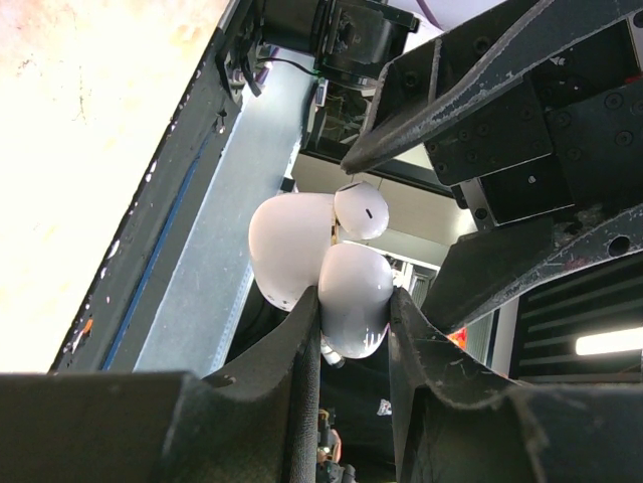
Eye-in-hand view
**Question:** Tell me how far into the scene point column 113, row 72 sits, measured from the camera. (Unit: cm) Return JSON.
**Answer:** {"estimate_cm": 26}

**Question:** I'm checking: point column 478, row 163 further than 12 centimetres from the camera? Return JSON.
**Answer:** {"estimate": true}

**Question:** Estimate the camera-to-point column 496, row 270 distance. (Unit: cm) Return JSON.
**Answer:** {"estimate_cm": 15}

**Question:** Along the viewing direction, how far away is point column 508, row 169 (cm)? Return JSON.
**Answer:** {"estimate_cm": 19}

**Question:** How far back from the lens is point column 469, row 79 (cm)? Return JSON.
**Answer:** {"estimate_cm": 13}

